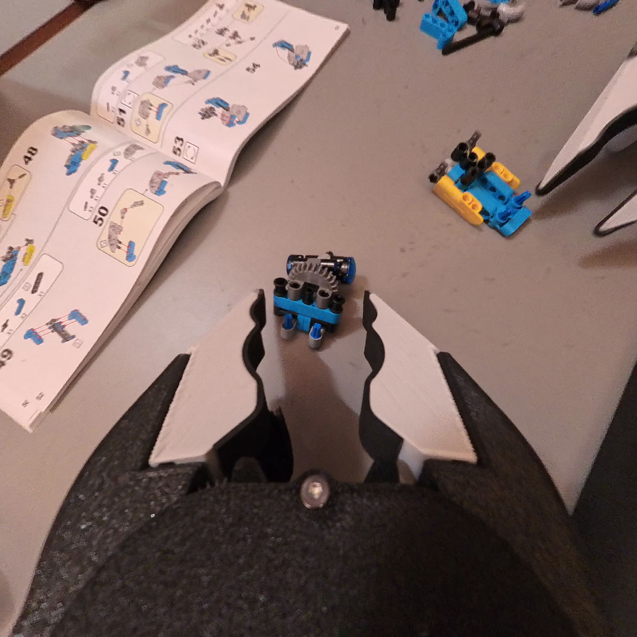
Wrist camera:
The point at x=420, y=533 vs the point at x=321, y=364, which is nearer the lens? Answer in a sentence.

Of the two, the point at x=420, y=533 and the point at x=321, y=364, the one nearest the camera is the point at x=420, y=533.

Please report the distance between the lens and the point at x=25, y=415. In cm, please. Roughly is fine. Answer in a sentence.

The point at x=25, y=415 appears at a camera distance of 15 centimetres.

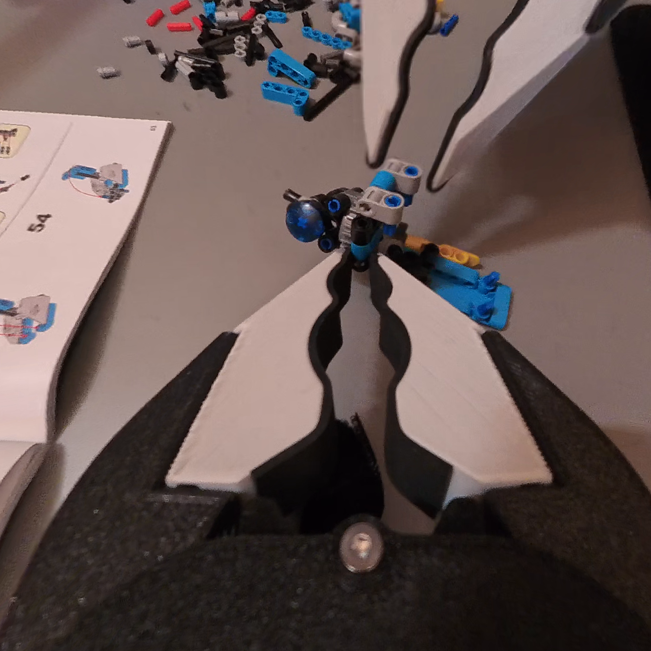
The point at x=78, y=424 vs the point at x=451, y=387, which is nearer the lens? Answer in a sentence.

Of the two, the point at x=78, y=424 and the point at x=451, y=387, the one nearest the camera is the point at x=451, y=387.

Please report the distance between the lens and the point at x=533, y=153. In cm, please. Roughly is fine. Answer in a sentence.

The point at x=533, y=153 appears at a camera distance of 22 centimetres.

